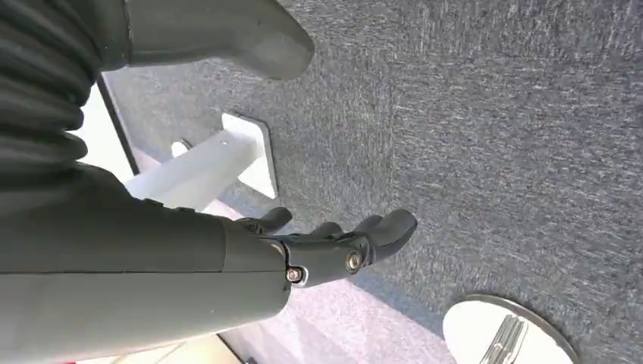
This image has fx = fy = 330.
The point at (554, 290) is how far from the camera? Use a full sentence. Looking through the camera, the point at (554, 290) is about 0.512 meters away.
Is the point at (346, 80) further away from the camera than the point at (429, 19)? Reply YES or NO. YES.
How far away does the point at (512, 161) sit from the point where this was shot? Use a full sentence. The scene depth at the point at (512, 161) is 0.468 meters.
Using depth, how far is the point at (625, 329) from the point at (554, 290)? Use a full sentence. The vector from the point at (625, 329) to the point at (554, 290) has a length of 0.092 meters.
